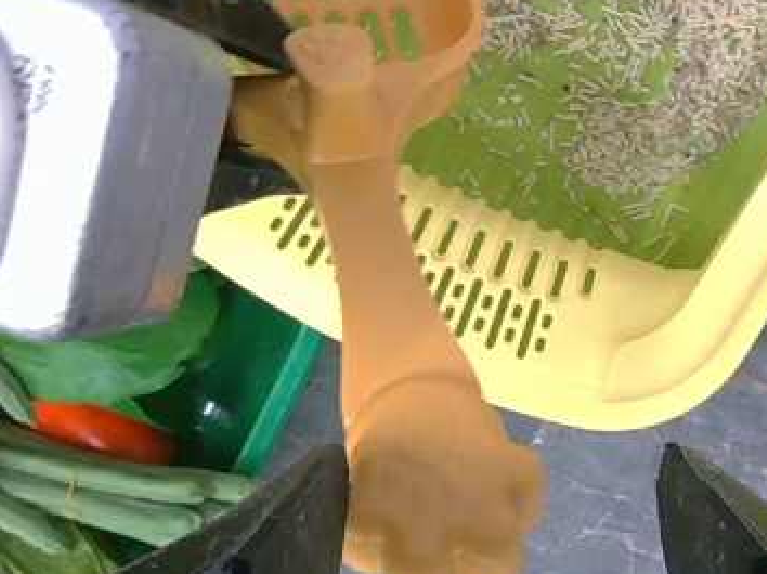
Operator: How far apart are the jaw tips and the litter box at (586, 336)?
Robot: 19.9 cm.
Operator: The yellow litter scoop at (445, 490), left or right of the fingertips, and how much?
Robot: 1.0 cm left.
